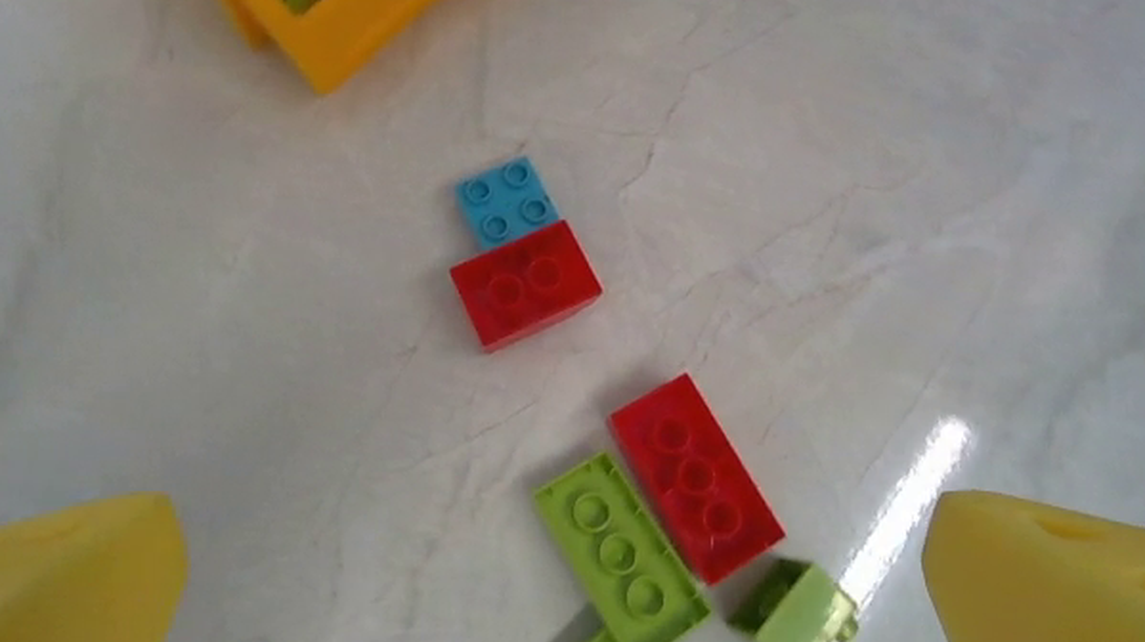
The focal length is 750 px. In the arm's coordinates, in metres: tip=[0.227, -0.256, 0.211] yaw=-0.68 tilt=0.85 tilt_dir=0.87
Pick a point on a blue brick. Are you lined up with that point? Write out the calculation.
Blue brick: pixel (505, 203)
Spot straight below the gripper: (539, 553)
Error right in the image ≈ -0.013 m
Error up in the image ≈ 0.124 m
Image right, in the arm's axes = (cos(yaw), sin(yaw)) = (cos(-0.68), sin(-0.68)) = (0.778, -0.629)
Image up, in the arm's axes = (-sin(yaw), cos(yaw)) = (0.629, 0.778)
Move = error right * image right + error up * image up = -0.013 * (0.778, -0.629) + 0.124 * (0.629, 0.778) = (0.068, 0.105) m
Goal = tip + move = (0.227, -0.256) + (0.068, 0.105) = (0.295, -0.151) m
Distance to move = sqrt(0.068^2 + 0.105^2) = 0.125 m
Lined up (within 0.02 m)? 0.125 >= 0.02, so no
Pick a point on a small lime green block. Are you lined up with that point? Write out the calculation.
Small lime green block: pixel (798, 610)
Spot straight below the gripper: (539, 553)
Error right in the image ≈ 0.081 m
Error up in the image ≈ -0.018 m
Image right, in the arm's axes = (cos(yaw), sin(yaw)) = (cos(-0.68), sin(-0.68)) = (0.778, -0.629)
Image up, in the arm's axes = (-sin(yaw), cos(yaw)) = (0.629, 0.778)
Move = error right * image right + error up * image up = 0.081 * (0.778, -0.629) + (-0.018) * (0.629, 0.778) = (0.052, -0.065) m
Goal = tip + move = (0.227, -0.256) + (0.052, -0.065) = (0.279, -0.321) m
Distance to move = sqrt(0.052^2 + (-0.065)^2) = 0.083 m
Lined up (within 0.02 m)? 0.083 >= 0.02, so no
